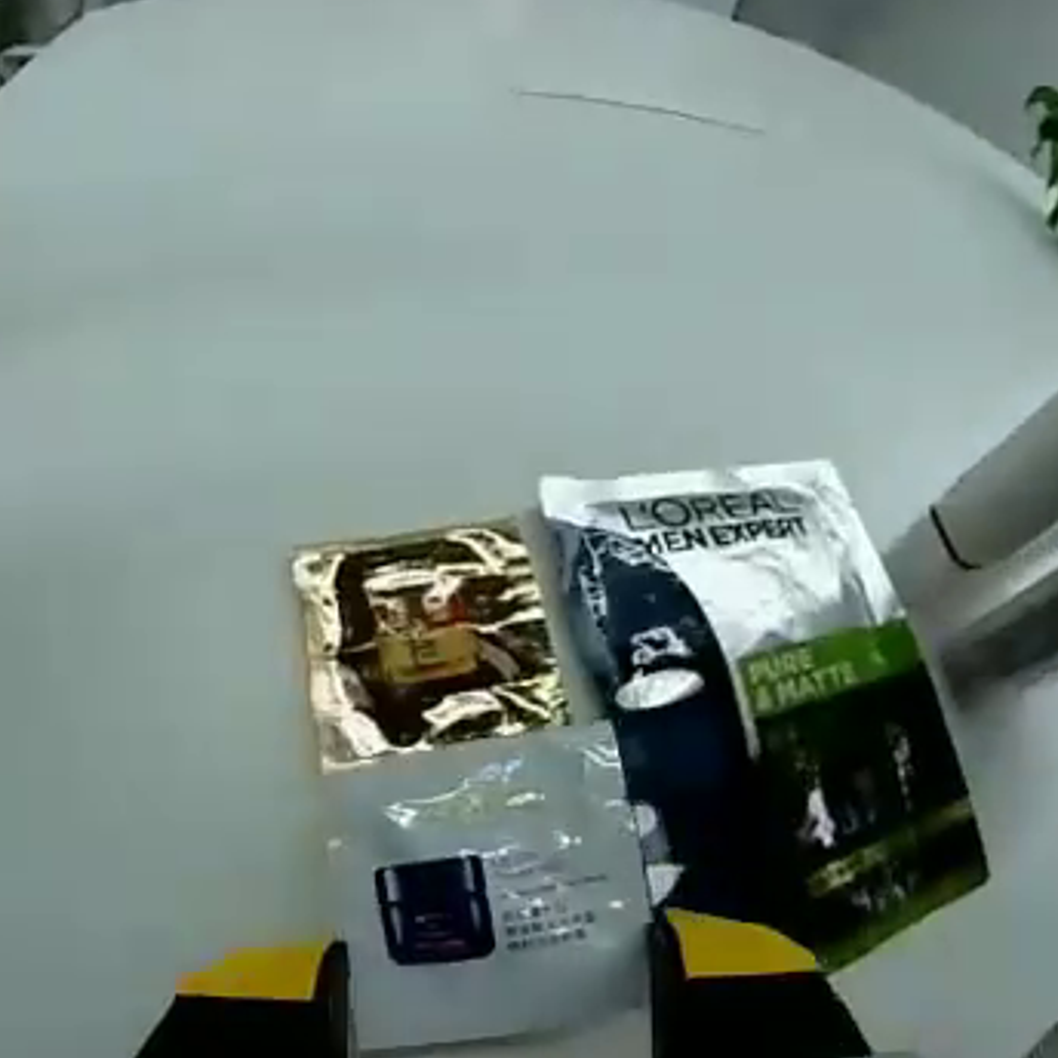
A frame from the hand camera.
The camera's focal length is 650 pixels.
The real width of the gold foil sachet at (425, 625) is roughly 6 cm.
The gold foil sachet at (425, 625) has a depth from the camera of 17 cm.
